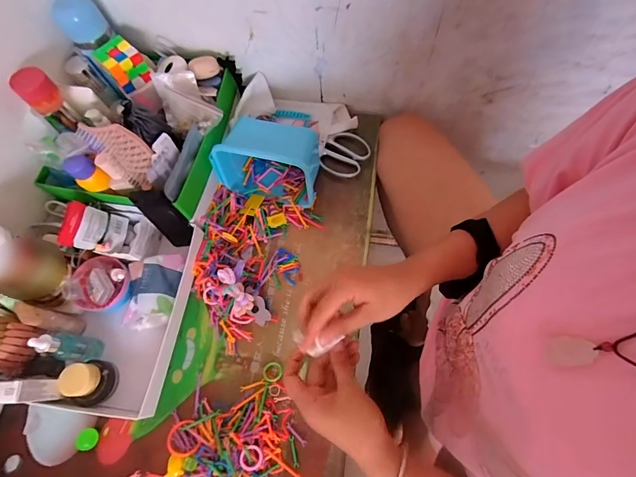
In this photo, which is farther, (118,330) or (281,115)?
(281,115)

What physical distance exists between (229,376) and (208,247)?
21.5 cm

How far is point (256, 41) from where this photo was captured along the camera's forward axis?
0.63 metres

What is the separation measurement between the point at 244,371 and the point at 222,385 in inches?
1.51

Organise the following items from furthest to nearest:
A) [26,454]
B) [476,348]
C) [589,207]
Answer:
[26,454] → [476,348] → [589,207]

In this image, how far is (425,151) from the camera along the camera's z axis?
620mm

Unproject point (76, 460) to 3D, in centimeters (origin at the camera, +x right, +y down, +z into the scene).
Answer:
(-34.5, 31.8, 56.2)

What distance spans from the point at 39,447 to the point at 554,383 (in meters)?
0.69

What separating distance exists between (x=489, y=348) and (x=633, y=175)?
151 mm

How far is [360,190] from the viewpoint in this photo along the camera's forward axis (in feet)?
2.23

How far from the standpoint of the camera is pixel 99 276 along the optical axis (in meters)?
0.58

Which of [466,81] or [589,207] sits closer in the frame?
[589,207]

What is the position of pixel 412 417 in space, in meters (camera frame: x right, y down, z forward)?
(0.204, 0.383, 0.795)

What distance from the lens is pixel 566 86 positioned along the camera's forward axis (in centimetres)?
60.9

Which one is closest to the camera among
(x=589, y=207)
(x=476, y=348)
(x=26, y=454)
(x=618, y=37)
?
(x=589, y=207)

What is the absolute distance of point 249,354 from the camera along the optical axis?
1.974 ft

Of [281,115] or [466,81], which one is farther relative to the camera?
[281,115]

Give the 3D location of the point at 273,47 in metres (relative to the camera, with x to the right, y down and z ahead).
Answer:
(-0.075, -0.325, 0.630)

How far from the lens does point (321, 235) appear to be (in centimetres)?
65.7

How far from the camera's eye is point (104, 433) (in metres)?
0.57

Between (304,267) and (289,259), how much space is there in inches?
1.19

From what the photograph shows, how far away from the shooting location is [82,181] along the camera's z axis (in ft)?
1.89

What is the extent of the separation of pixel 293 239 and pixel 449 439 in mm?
389
